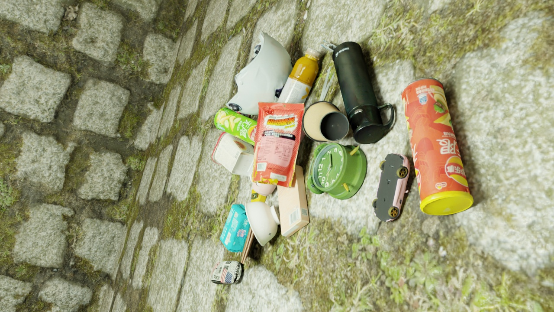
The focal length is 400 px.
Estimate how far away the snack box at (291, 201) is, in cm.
96.4
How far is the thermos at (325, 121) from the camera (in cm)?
84.4
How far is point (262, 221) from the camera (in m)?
0.961
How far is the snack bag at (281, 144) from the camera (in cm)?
96.8
